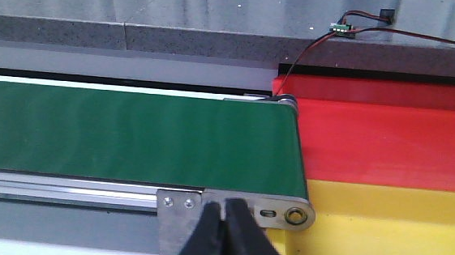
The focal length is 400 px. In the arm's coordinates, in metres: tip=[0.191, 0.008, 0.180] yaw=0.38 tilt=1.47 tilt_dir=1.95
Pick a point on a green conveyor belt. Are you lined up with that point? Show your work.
Green conveyor belt: pixel (237, 145)
Where the gripper would land, going straight down: below the image
Error right in the image: about 0.012 m
Error up in the image: about 0.210 m
Image right, in the arm's axes = (cos(yaw), sin(yaw)) = (cos(0.38), sin(0.38)) = (0.929, 0.371)
Image up, in the arm's axes = (-sin(yaw), cos(yaw)) = (-0.371, 0.929)
Move = error right * image right + error up * image up = 0.012 * (0.929, 0.371) + 0.210 * (-0.371, 0.929) = (-0.067, 0.200) m
Goal = tip + move = (0.191, 0.008) + (-0.067, 0.200) = (0.124, 0.208) m
Distance to move = sqrt((-0.067)^2 + 0.200^2) = 0.211 m
Lined up (within 0.02 m)? 0.211 >= 0.02, so no
